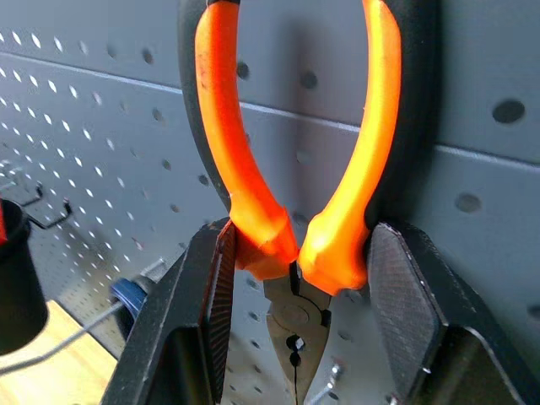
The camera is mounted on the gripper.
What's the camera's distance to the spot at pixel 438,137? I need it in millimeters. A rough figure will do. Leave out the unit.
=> 76
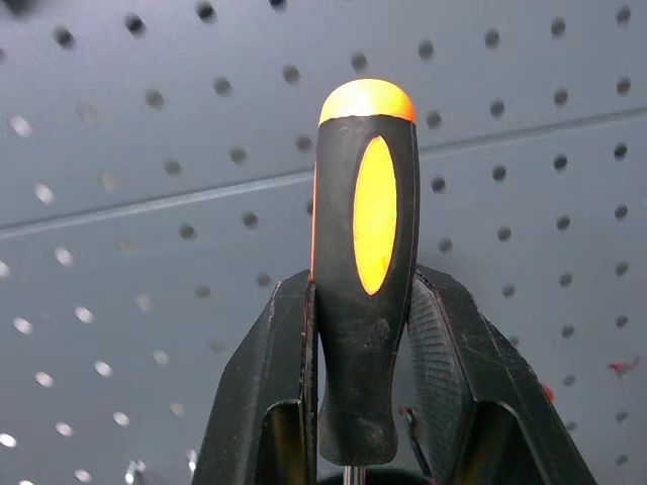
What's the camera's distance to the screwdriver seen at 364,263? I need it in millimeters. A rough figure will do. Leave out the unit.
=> 84
